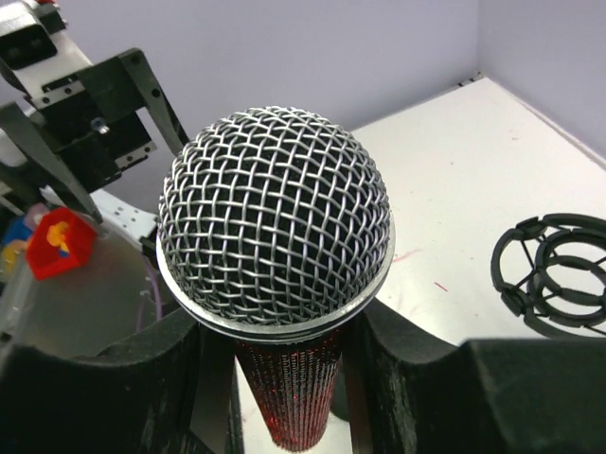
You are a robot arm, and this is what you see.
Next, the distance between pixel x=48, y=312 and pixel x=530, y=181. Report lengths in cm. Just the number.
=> 104.8
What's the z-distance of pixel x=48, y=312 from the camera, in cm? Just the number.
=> 84.4
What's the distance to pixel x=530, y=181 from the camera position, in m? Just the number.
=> 0.661
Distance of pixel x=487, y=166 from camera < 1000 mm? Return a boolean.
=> true
